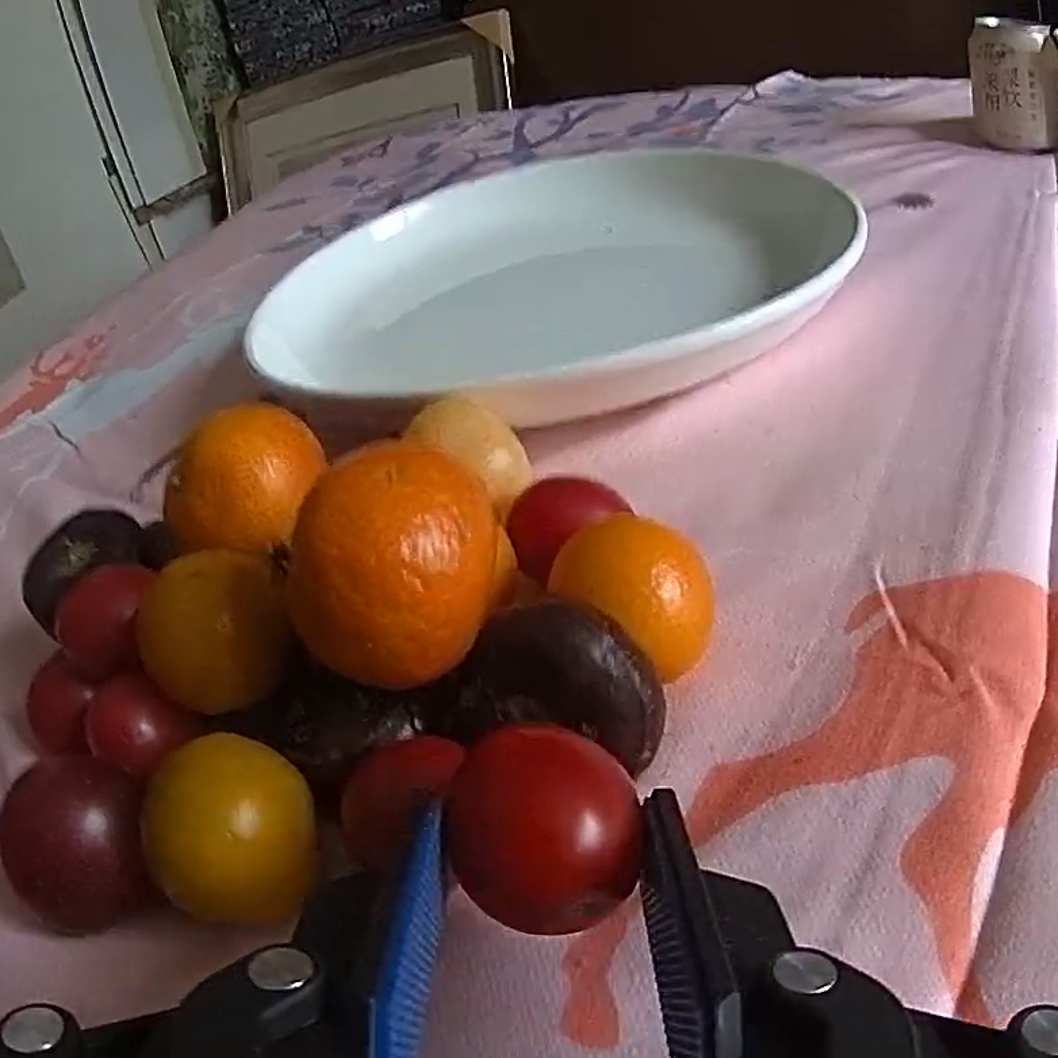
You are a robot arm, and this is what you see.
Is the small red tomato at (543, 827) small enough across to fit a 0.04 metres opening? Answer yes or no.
Yes
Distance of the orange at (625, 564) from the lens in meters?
About 0.173 metres
